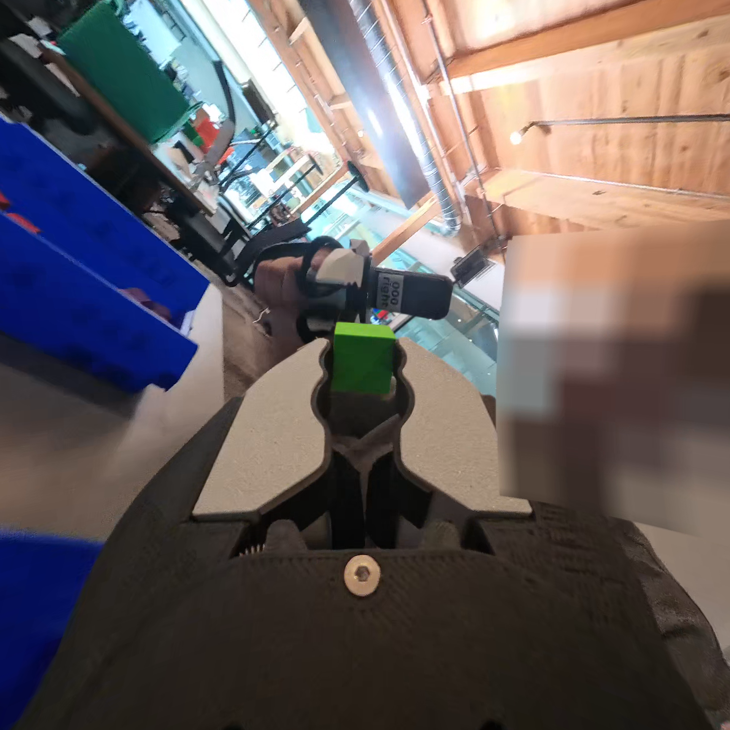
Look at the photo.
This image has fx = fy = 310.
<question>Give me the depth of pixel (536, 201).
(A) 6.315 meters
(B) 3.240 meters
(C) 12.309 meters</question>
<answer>B</answer>
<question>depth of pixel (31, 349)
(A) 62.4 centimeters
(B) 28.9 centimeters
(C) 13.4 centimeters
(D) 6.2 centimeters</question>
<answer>B</answer>
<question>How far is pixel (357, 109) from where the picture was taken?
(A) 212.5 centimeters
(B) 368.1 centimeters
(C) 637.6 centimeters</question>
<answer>B</answer>
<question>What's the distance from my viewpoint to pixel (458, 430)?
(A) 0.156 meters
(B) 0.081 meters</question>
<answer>B</answer>
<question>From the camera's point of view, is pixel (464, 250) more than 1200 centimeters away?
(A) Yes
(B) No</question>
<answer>B</answer>
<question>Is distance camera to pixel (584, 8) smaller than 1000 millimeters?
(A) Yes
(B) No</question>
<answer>B</answer>
